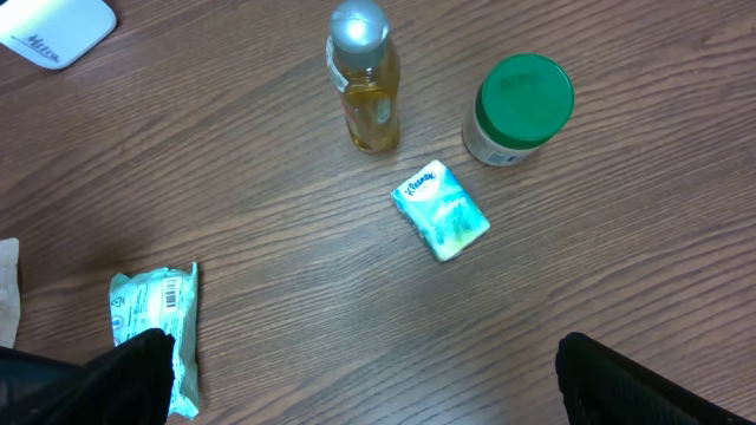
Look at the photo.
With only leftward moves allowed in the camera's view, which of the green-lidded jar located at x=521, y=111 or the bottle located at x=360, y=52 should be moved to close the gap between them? the green-lidded jar
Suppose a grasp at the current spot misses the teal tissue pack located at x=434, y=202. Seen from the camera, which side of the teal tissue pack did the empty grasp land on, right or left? left
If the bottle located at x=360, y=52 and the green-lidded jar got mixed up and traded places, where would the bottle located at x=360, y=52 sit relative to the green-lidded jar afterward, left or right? right
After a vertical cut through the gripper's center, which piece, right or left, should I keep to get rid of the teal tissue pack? left
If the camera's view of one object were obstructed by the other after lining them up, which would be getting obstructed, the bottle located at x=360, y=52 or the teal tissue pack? the teal tissue pack
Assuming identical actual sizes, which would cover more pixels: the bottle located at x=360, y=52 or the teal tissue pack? the bottle
